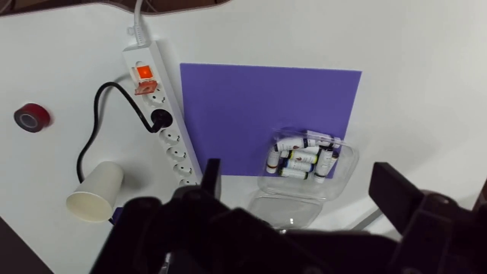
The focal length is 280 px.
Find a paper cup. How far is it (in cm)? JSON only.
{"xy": [90, 203], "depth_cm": 56.0}
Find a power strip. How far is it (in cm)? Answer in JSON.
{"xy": [154, 91], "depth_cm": 48.6}
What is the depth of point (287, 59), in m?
0.498
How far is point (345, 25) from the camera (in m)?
0.467
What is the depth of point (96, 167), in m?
0.618
